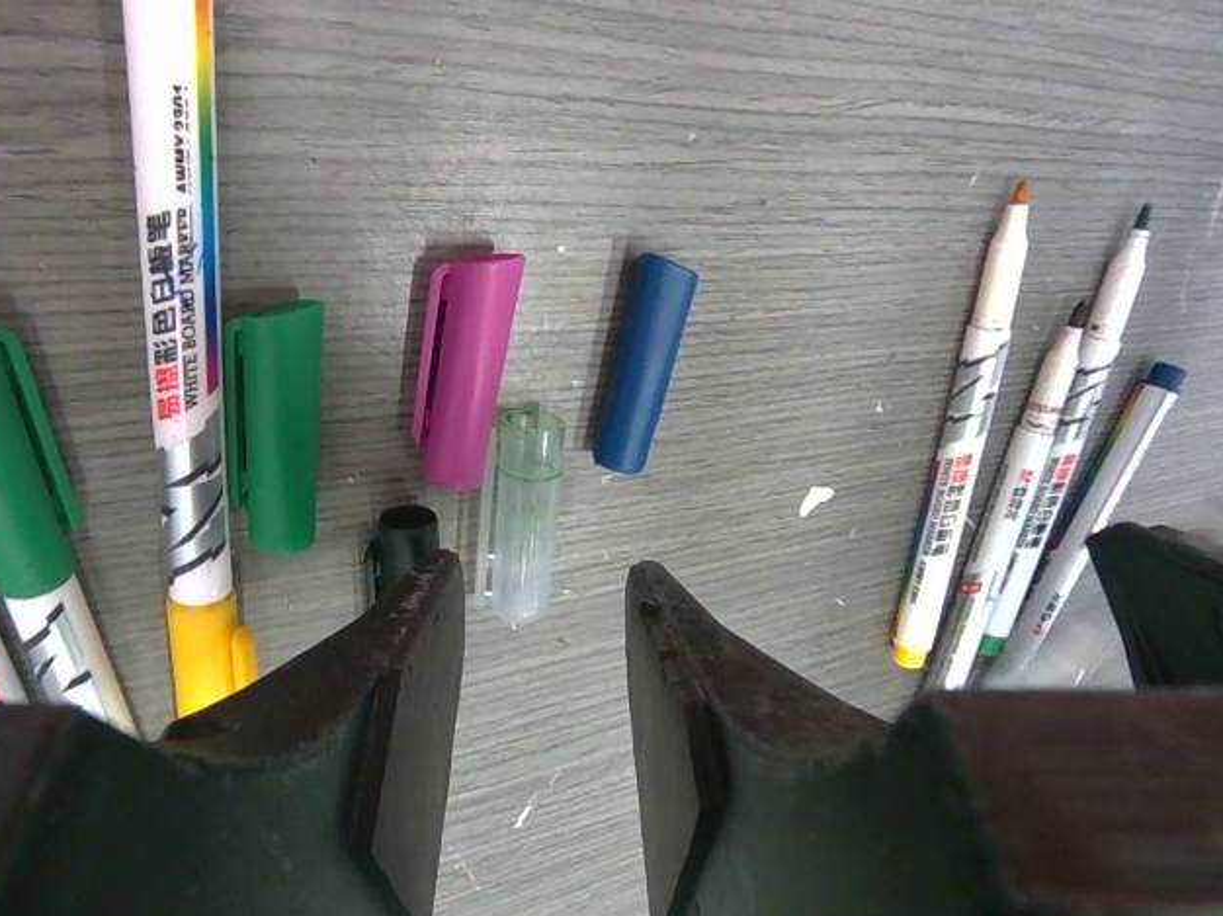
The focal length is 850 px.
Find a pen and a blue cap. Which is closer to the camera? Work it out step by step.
Pen: pixel (983, 352), depth ≈ 20.5 cm
Blue cap: pixel (667, 282), depth ≈ 15.3 cm
Compare the depths: 15.3 < 20.5
Answer: blue cap
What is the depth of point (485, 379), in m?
0.144
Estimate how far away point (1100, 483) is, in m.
0.257
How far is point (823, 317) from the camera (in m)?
0.187
